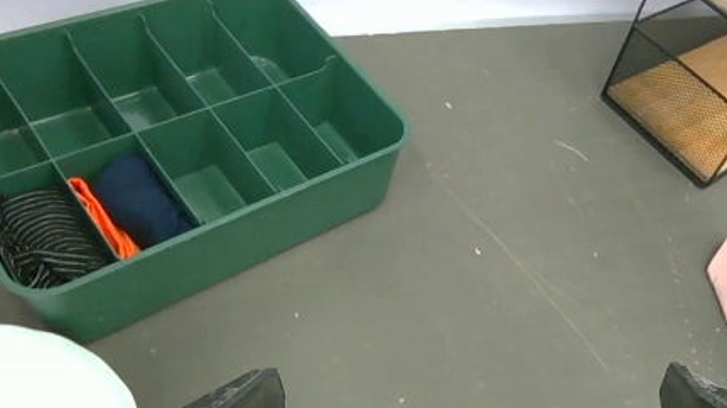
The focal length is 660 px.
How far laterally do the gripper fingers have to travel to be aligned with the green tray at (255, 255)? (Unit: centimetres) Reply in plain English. The lateral offset of the green tray at (255, 255) from the gripper fingertips is 16.7cm left.
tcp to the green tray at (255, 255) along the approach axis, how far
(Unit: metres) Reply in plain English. Along where the gripper points, the separation between its tips and the green tray at (255, 255) is 0.275m.
